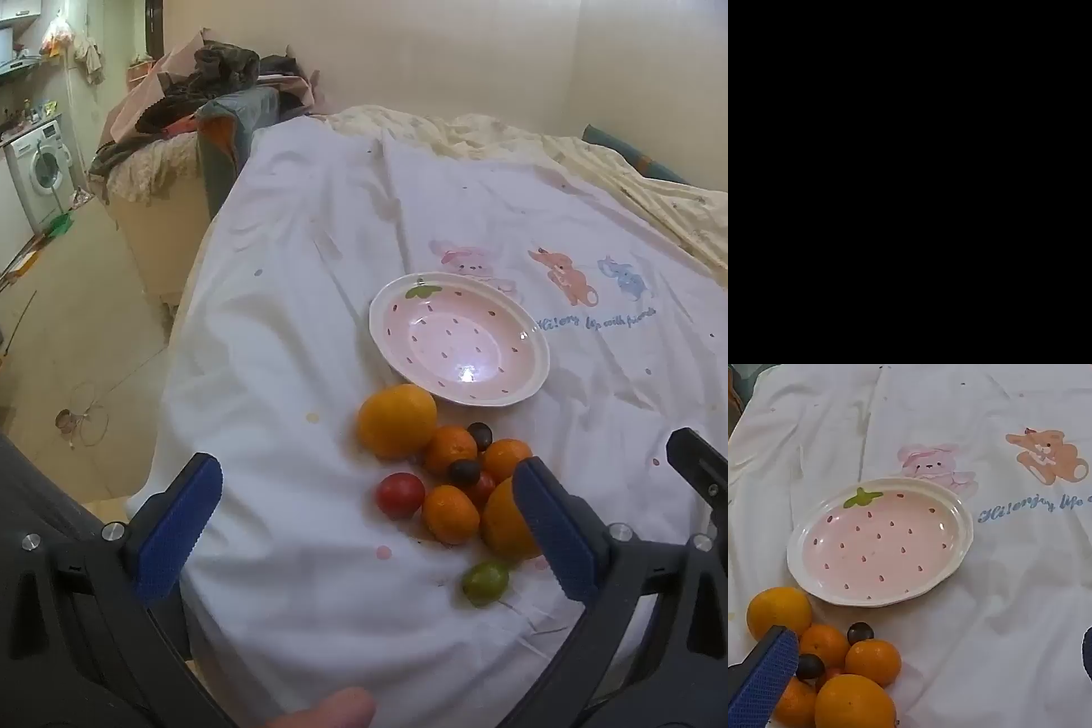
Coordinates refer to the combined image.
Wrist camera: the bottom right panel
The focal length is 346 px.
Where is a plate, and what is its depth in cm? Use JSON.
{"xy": [961, 544], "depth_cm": 34.3}
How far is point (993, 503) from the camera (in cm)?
39.7
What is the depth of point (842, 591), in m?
0.324
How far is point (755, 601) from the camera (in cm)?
26.7
